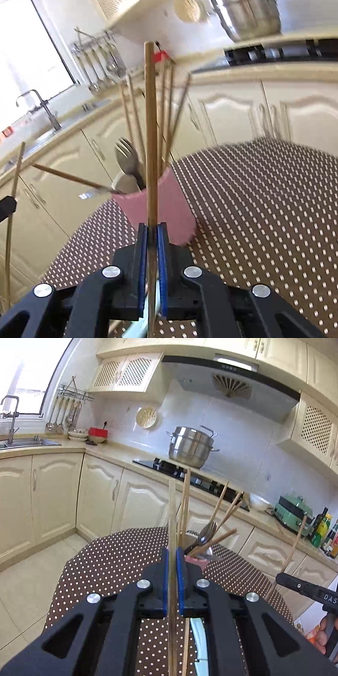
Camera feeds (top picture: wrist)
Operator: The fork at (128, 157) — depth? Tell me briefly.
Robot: Around 27.4 cm.
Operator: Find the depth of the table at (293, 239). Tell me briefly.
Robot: 23.2 cm.
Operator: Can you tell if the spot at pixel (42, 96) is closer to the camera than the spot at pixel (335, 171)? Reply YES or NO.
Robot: NO
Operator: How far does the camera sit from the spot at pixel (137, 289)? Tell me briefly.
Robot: 7.0 cm, roughly.
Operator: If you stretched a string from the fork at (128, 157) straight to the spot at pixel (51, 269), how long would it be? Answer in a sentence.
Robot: That's roughly 27.2 cm.
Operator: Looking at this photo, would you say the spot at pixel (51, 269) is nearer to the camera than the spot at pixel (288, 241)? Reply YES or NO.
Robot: NO
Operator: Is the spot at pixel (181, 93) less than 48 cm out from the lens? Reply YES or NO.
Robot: NO
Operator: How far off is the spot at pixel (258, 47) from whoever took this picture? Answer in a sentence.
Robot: That's 66.8 cm.
